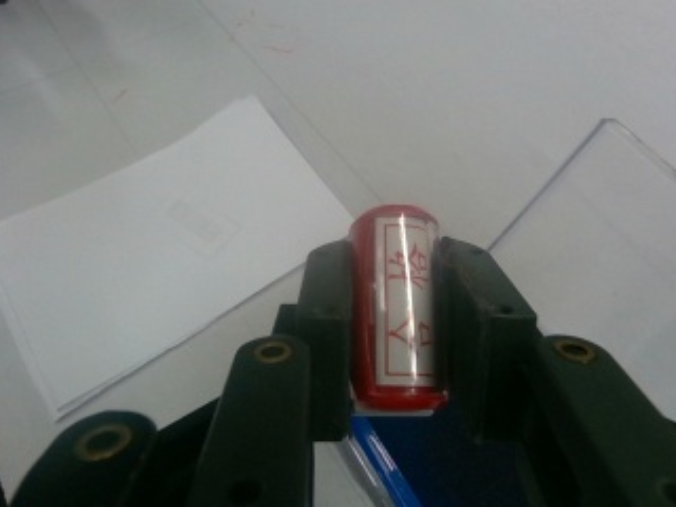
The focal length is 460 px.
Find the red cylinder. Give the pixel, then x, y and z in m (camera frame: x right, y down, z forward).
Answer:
(393, 307), at (0.011, 0.010, 0.088)

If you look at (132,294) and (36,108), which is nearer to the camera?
(132,294)

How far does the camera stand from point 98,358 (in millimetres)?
198

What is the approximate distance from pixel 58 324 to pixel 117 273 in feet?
0.10

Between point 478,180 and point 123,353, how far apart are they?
193mm

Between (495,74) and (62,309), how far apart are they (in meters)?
0.28

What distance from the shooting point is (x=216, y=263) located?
0.22 m

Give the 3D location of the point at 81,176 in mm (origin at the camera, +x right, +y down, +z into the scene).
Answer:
(-135, -41, 246)

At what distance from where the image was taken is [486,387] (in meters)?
0.07

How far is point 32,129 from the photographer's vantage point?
26.3 centimetres

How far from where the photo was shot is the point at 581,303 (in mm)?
213

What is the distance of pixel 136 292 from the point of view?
0.696ft

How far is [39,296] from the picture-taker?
0.691 feet

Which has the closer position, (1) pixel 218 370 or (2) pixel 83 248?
(1) pixel 218 370

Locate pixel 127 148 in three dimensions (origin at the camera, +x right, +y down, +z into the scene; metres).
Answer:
(-0.115, -0.058, 0.256)

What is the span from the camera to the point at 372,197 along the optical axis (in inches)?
9.48

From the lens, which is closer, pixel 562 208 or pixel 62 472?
pixel 62 472

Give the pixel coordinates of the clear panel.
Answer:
(647, 286)

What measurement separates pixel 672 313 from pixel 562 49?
0.19m
